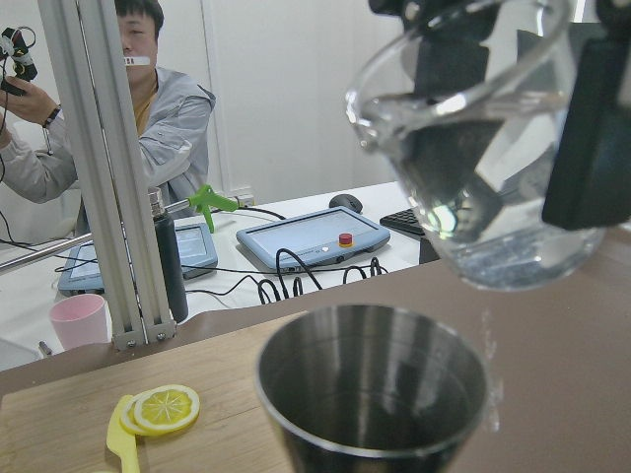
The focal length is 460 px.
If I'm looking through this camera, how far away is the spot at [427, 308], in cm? I'd estimate 59.5 centimetres.
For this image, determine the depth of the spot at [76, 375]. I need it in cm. 46.9 centimetres.
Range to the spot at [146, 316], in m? Estimated at 0.523 metres.
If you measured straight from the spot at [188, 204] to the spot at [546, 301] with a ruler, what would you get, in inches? They're about 30.2 inches apart.
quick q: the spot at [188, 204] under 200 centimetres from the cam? yes
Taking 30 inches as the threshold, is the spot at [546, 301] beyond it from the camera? no
